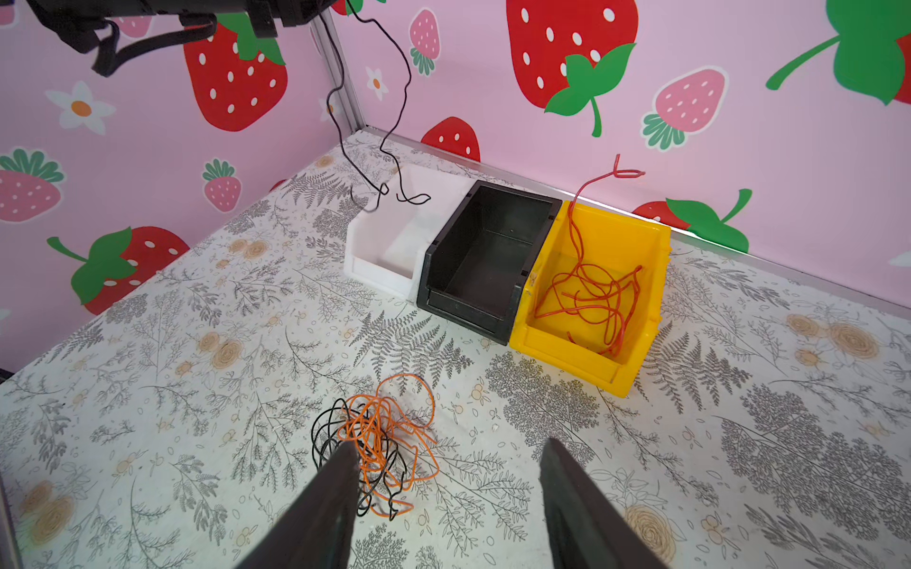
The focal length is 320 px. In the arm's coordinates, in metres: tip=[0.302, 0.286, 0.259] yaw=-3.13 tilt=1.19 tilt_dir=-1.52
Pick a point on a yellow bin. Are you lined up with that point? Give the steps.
Yellow bin: pixel (636, 235)
Spot straight below the gripper: (478, 536)
Error right in the picture ≈ 0.204 m
Error up in the picture ≈ 0.253 m
Picture right, in the arm's axes = (cos(yaw), sin(yaw)) = (cos(-3.13), sin(-3.13)) = (-1.000, -0.012)
Picture up, in the arm's axes = (-sin(yaw), cos(yaw)) = (0.012, -1.000)
Move = error right × picture right + error up × picture up = 0.204 × (-1.000, -0.012) + 0.253 × (0.012, -1.000) = (-0.201, -0.255) m
Target = tip + move = (0.302, 0.286) + (-0.201, -0.255) = (0.101, 0.031) m
Distance to move = √((-0.201)² + (-0.255)²) = 0.325 m
Lined up (within 0.02 m)? 0.325 ≥ 0.02, so no
